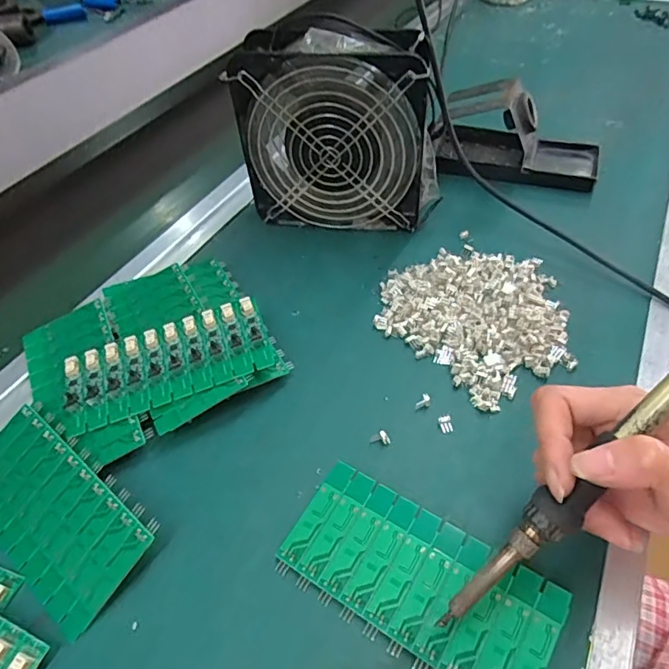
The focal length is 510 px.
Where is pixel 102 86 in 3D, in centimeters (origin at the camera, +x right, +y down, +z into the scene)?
(-27.3, -29.2, 61.1)

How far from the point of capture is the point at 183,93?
2.115 feet

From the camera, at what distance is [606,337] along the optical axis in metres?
0.362

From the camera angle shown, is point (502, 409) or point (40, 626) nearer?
point (40, 626)

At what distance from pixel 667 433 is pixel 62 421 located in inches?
13.35

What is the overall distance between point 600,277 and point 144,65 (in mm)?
561

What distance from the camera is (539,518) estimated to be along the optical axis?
219mm

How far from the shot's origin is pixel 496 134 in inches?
21.40

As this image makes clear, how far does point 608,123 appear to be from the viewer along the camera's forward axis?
0.578 metres

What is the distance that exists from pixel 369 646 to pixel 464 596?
5.5 cm

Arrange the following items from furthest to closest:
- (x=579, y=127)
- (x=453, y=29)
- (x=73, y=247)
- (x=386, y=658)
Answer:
(x=453, y=29), (x=73, y=247), (x=579, y=127), (x=386, y=658)

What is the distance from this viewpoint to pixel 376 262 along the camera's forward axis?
17.42 inches

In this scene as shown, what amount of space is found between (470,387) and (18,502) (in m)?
0.289

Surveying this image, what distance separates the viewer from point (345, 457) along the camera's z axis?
12.37 inches

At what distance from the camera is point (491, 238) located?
17.50 inches

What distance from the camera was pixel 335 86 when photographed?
1.235ft

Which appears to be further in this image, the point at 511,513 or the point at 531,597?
the point at 511,513

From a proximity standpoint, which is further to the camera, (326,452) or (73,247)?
(73,247)

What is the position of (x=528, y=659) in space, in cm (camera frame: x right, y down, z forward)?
(9.0, 15.0, 22.8)

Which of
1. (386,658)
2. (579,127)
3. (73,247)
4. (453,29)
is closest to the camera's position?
(386,658)

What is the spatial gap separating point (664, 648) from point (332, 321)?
0.323m

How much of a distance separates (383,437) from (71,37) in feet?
3.118

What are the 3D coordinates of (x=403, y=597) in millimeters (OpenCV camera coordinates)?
(35, 133, 251)
